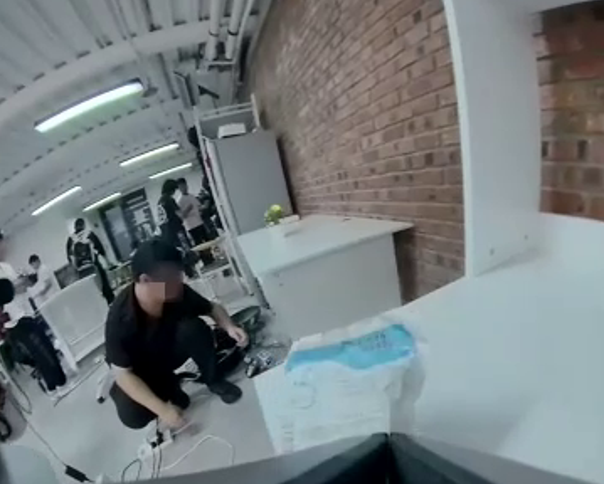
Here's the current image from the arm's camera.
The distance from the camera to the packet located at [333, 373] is 0.4 ft.
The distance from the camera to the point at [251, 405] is 4.2 ft.
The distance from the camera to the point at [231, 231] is 8.5 ft.
